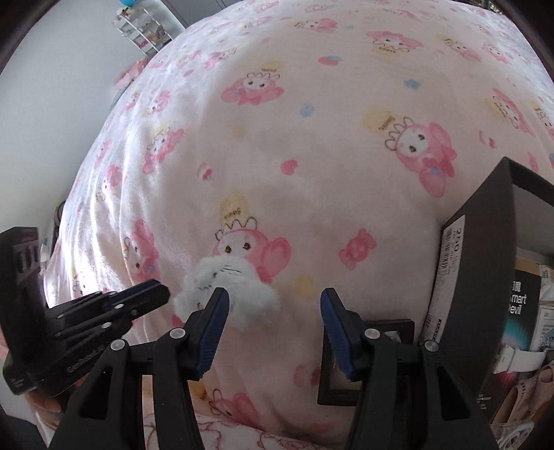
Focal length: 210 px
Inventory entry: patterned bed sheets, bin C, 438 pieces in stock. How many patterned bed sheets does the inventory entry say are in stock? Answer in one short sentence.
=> The entry says 438 pieces are in stock.
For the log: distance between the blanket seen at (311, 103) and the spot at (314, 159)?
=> 77 millimetres
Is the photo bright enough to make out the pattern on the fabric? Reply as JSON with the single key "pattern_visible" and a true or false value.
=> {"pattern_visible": true}
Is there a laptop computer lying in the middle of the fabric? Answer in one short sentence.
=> No, there is no laptop in the middle of the fabric.
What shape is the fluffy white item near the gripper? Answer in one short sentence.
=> It is a soft, rounded lump.
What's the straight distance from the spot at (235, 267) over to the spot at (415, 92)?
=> 264 millimetres
